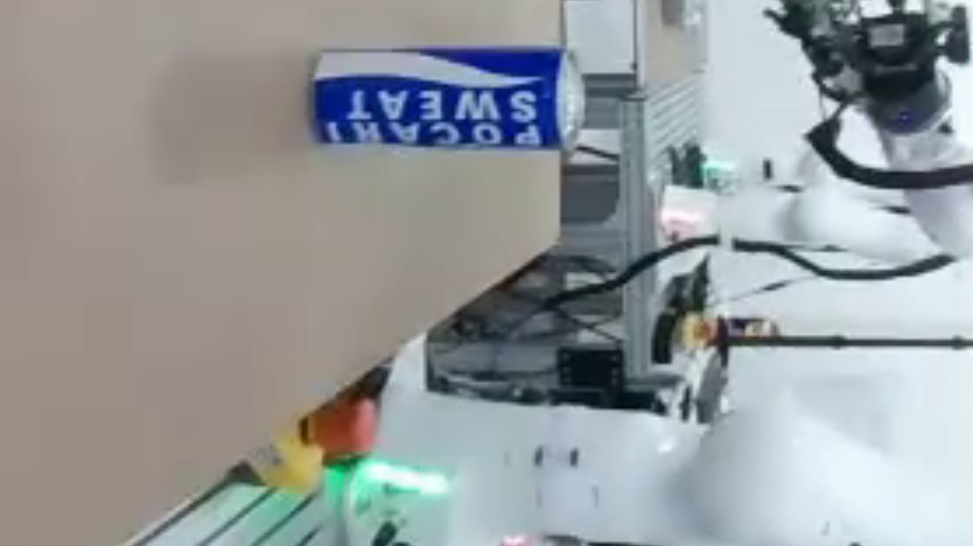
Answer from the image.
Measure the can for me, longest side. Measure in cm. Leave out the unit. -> 13.2
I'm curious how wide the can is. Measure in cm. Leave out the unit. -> 5.1
